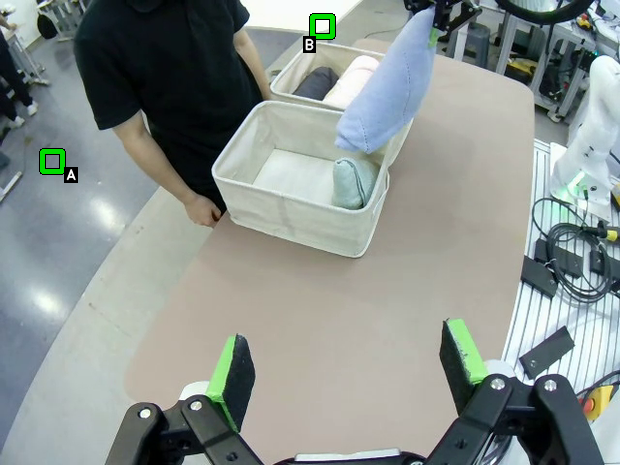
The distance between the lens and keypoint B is 1.1 meters.
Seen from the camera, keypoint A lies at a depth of 2.2 meters.
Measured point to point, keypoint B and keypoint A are 2.3 meters apart.
